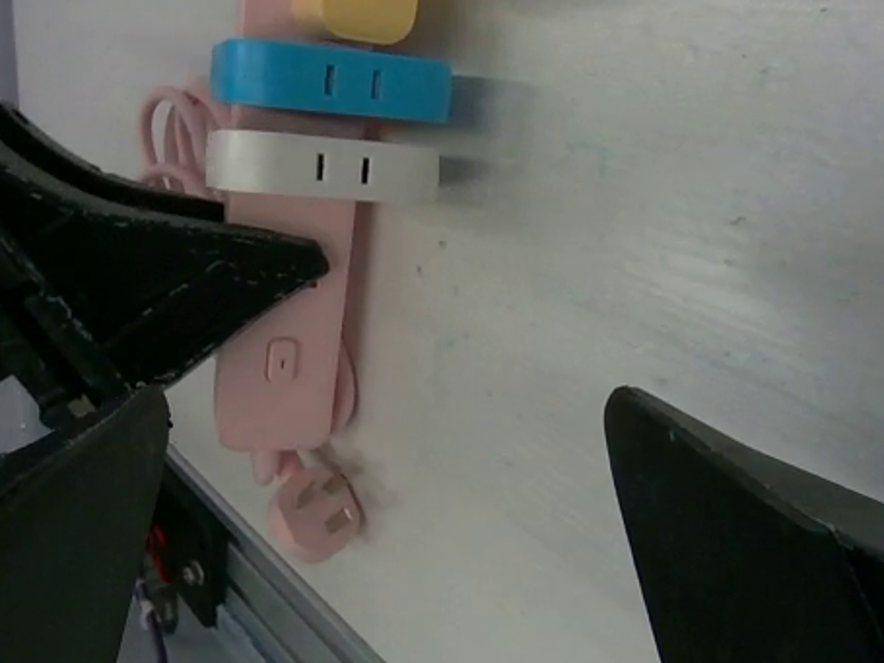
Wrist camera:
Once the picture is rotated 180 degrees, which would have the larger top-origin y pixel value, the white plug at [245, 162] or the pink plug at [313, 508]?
the white plug
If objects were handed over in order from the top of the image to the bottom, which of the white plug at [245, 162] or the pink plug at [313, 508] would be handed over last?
the pink plug
